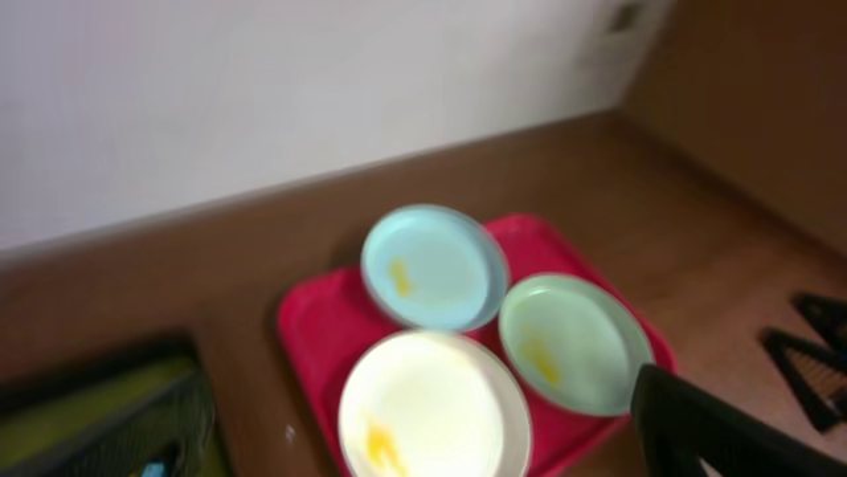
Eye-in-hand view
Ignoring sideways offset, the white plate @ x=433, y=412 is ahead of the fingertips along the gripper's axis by 24.7 centimetres.
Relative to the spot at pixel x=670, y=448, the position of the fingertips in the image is higher.
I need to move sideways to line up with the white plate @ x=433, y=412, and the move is 0.8 centimetres to the right.
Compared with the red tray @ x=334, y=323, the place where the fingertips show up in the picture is lower.
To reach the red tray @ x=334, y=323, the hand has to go left.
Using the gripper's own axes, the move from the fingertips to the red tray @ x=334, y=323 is 10.5 centimetres to the left, 23.3 centimetres down and 33.1 centimetres forward.
